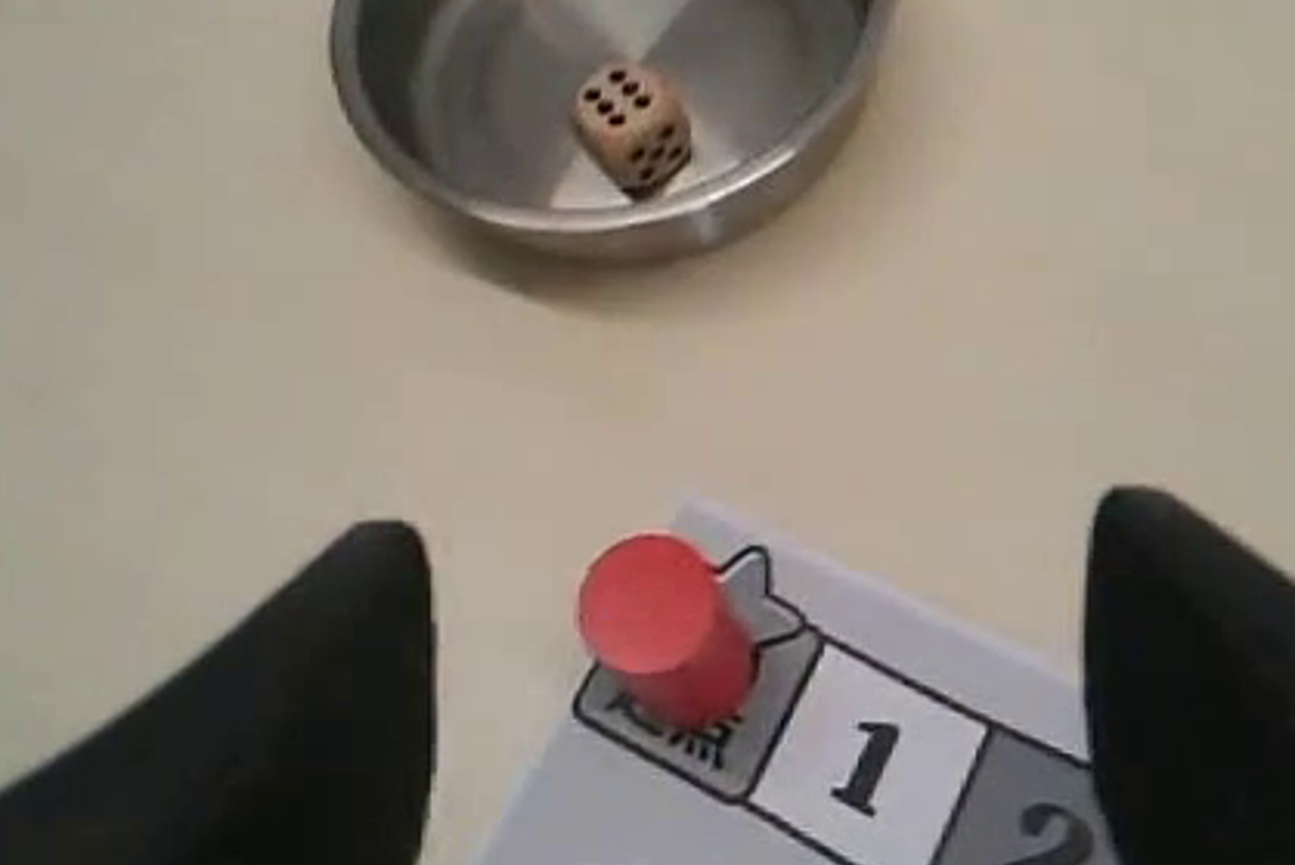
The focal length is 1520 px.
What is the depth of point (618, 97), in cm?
46.4
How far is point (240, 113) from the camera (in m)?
0.53
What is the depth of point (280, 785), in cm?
8.6
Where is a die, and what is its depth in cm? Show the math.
Pixel: (627, 113)
Edge pixels: (593, 75), (674, 172)
Apparent span = sqrt((674 - 593)**2 + (172 - 75)**2) = 126 px
True span ~ 3.9 cm
Distance from the camera = focal length * true span / apparent span = 1520 * 3.9 / 126 = 47.0 cm
